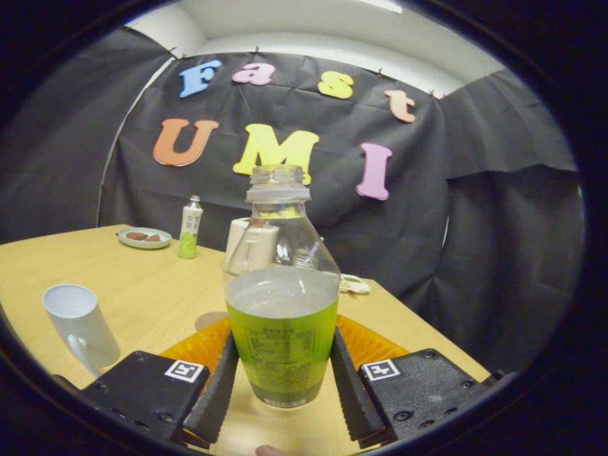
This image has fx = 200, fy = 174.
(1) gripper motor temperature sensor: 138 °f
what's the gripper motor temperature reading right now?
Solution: 138 °f
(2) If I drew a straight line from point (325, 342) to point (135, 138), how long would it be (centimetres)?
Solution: roughly 125.1 cm
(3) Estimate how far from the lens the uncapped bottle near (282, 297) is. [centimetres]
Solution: roughly 8.9 cm
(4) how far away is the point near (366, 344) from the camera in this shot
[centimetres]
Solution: roughly 9.5 cm
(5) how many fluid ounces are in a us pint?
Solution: there are 16 us fluid ounces in a us pint.
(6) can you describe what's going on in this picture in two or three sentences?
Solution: a gripper with black jaws is holding an open clear bottle with a green label above a light wooden table. there's a pale mug on the left, and a small plate with something on it and another bottle further back. behind the table, colorful letters hang on a black cloth backdrop.
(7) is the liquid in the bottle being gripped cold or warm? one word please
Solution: unknown
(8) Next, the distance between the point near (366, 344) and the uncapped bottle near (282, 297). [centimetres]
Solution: roughly 6.2 cm
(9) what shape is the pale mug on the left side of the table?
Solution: it's roughly a cylinder with a round opening and a handle on its side.
